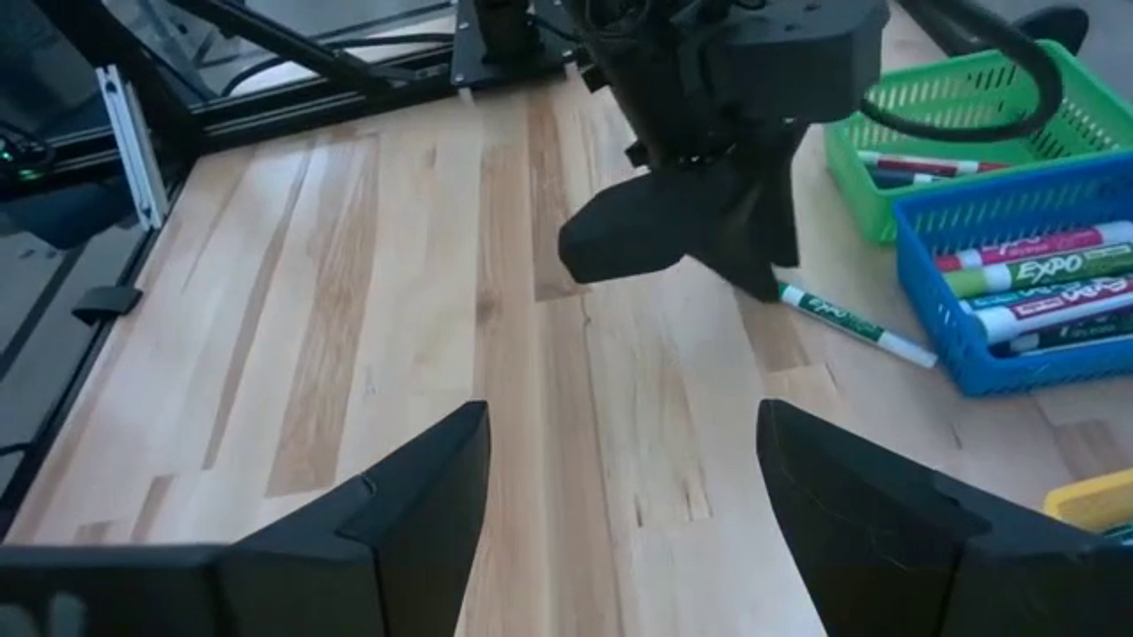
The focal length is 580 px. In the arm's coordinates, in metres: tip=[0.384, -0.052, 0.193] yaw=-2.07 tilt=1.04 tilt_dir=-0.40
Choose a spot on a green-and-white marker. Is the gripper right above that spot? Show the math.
Green-and-white marker: at (820, 308)
Going straight down, the gripper lands at: (663, 630)
Error right in the picture ≈ 0.110 m
Error up in the picture ≈ 0.167 m
Picture right, in the arm's axes = (cos(yaw), sin(yaw)) = (cos(-2.07), sin(-2.07)) = (-0.479, -0.878)
Picture up, in the arm's axes = (-sin(yaw), cos(yaw)) = (0.878, -0.479)
Move = error right × picture right + error up × picture up = 0.110 × (-0.479, -0.878) + 0.167 × (0.878, -0.479) = (0.094, -0.177) m
Target = tip + move = (0.384, -0.052) + (0.094, -0.177) = (0.478, -0.229) m
Distance to move = √(0.094² + (-0.177)²) = 0.200 m
Lined up (within 0.02 m)? 0.200 ≥ 0.02, so no
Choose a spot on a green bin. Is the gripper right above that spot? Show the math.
Green bin: at (969, 91)
Going straight down, the gripper lands at: (663, 630)
Error right in the picture ≈ 0.240 m
Error up in the picture ≈ 0.313 m
Picture right, in the arm's axes = (cos(yaw), sin(yaw)) = (cos(-2.07), sin(-2.07)) = (-0.479, -0.878)
Picture up, in the arm's axes = (-sin(yaw), cos(yaw)) = (0.878, -0.479)
Move = error right × picture right + error up × picture up = 0.240 × (-0.479, -0.878) + 0.313 × (0.878, -0.479) = (0.160, -0.361) m
Target = tip + move = (0.384, -0.052) + (0.160, -0.361) = (0.544, -0.413) m
Distance to move = √(0.160² + (-0.361)²) = 0.395 m
Lined up (within 0.02 m)? 0.395 ≥ 0.02, so no
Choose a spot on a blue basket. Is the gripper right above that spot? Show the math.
Blue basket: at (1040, 202)
Going straight down, the gripper lands at: (663, 630)
Error right in the picture ≈ 0.230 m
Error up in the picture ≈ 0.197 m
Picture right, in the arm's axes = (cos(yaw), sin(yaw)) = (cos(-2.07), sin(-2.07)) = (-0.479, -0.878)
Picture up, in the arm's axes = (-sin(yaw), cos(yaw)) = (0.878, -0.479)
Move = error right × picture right + error up × picture up = 0.230 × (-0.479, -0.878) + 0.197 × (0.878, -0.479) = (0.063, -0.296) m
Target = tip + move = (0.384, -0.052) + (0.063, -0.296) = (0.447, -0.348) m
Distance to move = √(0.063² + (-0.296)²) = 0.303 m
Lined up (within 0.02 m)? 0.303 ≥ 0.02, so no
